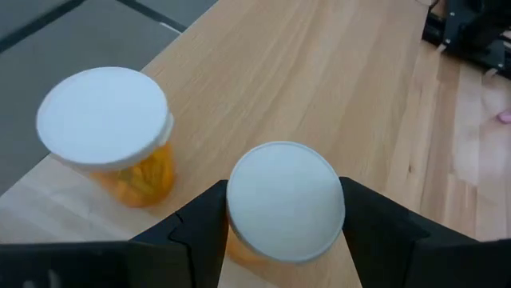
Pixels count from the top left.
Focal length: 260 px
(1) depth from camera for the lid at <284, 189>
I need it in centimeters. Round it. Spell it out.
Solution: Nine centimetres.
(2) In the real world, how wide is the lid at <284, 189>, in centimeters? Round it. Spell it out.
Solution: Four centimetres.
